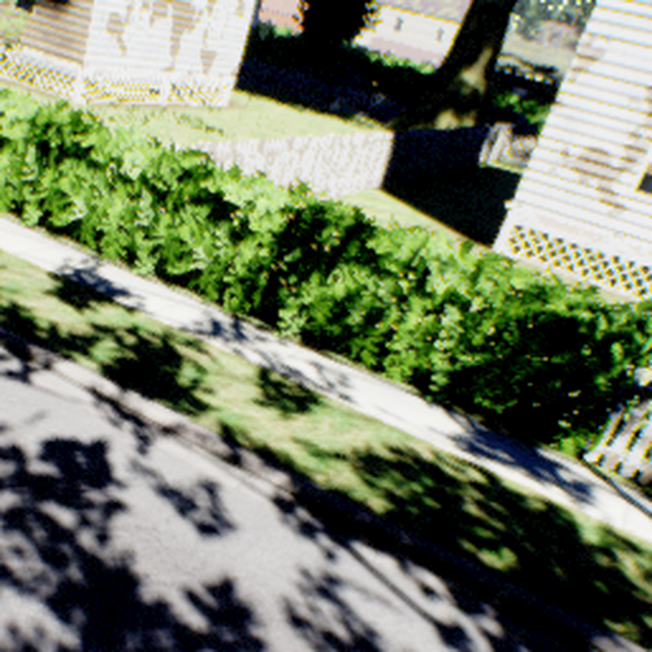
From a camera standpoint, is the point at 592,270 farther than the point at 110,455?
Yes

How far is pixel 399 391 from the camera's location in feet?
33.7

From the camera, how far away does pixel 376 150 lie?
74.7 ft

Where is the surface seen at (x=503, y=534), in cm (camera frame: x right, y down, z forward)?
(155, 194, 780)

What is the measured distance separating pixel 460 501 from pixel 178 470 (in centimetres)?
277

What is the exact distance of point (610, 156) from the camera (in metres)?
19.1

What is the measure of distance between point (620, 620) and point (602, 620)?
0.18 m

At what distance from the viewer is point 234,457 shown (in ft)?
24.9

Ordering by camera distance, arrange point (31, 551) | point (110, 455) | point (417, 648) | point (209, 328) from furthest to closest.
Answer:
1. point (209, 328)
2. point (110, 455)
3. point (417, 648)
4. point (31, 551)

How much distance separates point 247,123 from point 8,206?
18939 millimetres

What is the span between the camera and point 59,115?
11.6 metres

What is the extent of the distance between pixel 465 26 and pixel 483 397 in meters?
31.0

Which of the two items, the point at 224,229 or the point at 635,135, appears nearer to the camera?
the point at 224,229

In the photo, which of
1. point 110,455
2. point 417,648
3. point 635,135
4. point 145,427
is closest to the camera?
point 417,648

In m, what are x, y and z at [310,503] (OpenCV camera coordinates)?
(-0.18, 1.63, 7.40)

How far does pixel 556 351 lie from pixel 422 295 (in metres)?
1.68

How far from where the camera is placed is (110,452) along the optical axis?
706 cm

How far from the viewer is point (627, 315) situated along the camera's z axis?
9.60 meters

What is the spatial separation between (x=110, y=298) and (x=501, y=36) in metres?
32.1

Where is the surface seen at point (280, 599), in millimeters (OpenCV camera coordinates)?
(-361, 2058, 5965)

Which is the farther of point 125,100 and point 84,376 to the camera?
point 125,100

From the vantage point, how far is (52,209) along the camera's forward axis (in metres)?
11.7

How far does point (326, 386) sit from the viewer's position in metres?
9.73
